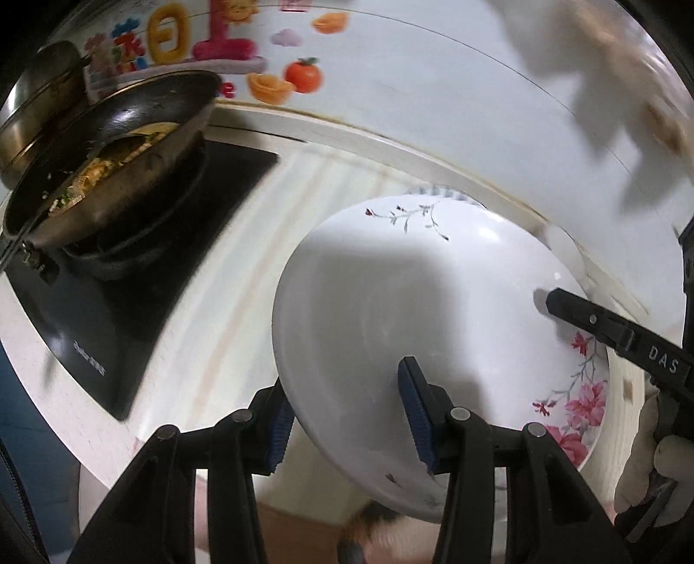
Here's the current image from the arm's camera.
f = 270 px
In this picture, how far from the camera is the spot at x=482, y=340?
around 159 millimeters

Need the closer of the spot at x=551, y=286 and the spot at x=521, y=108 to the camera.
the spot at x=551, y=286

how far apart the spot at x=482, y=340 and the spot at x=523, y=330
around 39 millimeters

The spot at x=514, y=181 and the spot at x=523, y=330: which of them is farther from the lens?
the spot at x=514, y=181

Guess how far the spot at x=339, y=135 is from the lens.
around 397 millimeters

